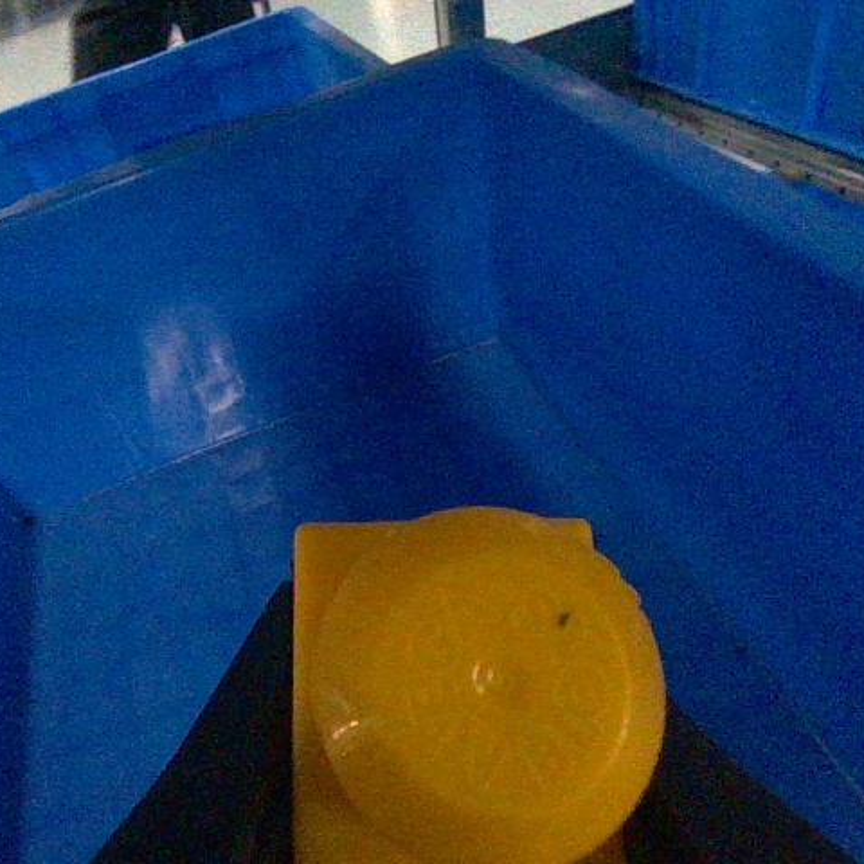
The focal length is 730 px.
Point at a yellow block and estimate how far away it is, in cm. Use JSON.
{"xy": [479, 683], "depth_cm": 6.4}
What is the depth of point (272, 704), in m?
0.07
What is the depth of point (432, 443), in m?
0.39
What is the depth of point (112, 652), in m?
0.36
